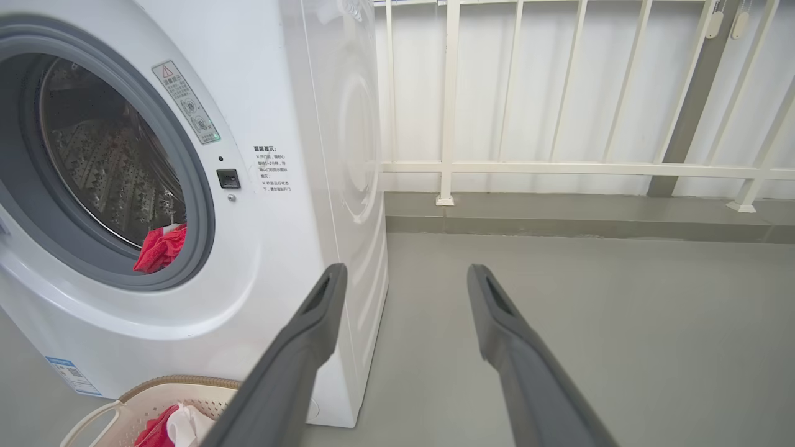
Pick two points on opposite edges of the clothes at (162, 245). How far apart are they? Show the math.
True size ≈ 8.2 cm
Edges: (151, 272), (171, 225)
Size in the image = √((171 - 151)² + (272 - 225)²) = 51 px
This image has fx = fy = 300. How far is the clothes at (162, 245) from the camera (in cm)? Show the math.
Depth = focal length · true size / size in the image = 300 · 8.2 / 51 = 48.2 cm
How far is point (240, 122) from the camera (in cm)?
29.6
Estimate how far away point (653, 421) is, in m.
0.567
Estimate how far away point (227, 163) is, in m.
0.340
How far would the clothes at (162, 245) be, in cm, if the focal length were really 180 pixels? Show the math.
Depth = focal length · true size / size in the image = 180 · 8.2 / 51 = 28.9 cm
